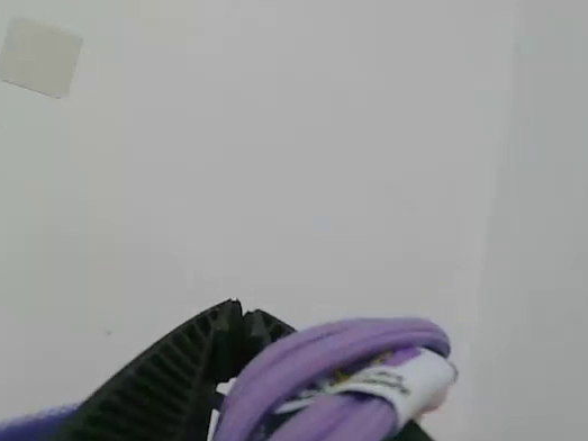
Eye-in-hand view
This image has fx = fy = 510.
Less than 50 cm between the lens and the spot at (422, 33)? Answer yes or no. No.
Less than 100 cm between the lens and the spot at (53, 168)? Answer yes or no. Yes.
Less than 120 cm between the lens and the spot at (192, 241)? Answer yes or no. Yes.
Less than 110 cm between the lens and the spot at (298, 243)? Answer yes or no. Yes.
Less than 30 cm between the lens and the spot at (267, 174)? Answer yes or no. No.
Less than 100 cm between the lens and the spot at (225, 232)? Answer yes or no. Yes.
